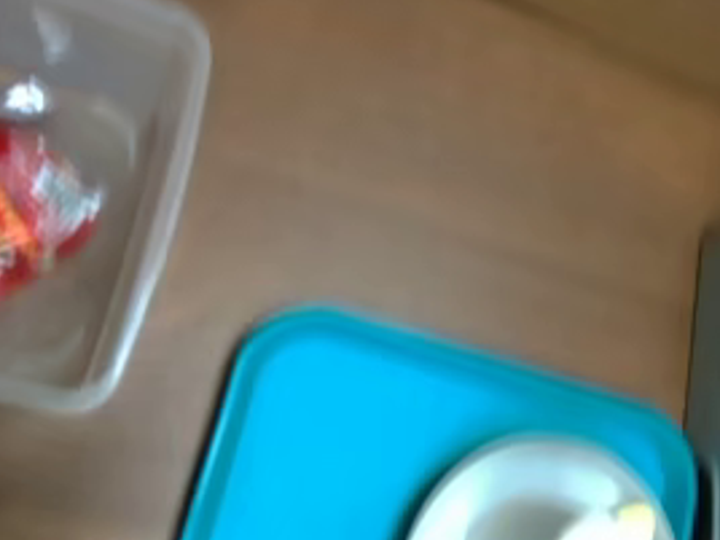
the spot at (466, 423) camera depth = 0.511 m
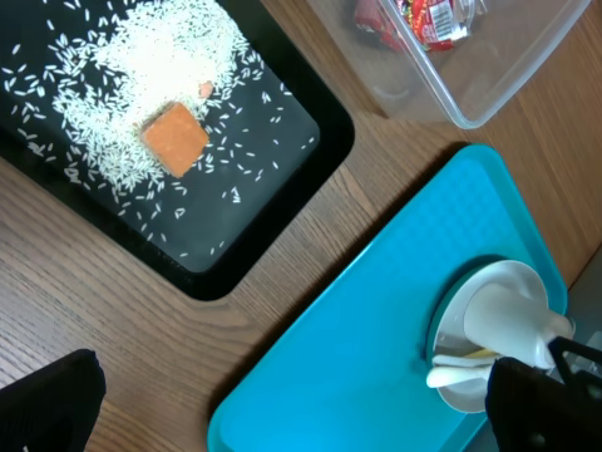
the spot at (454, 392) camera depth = 0.472 m
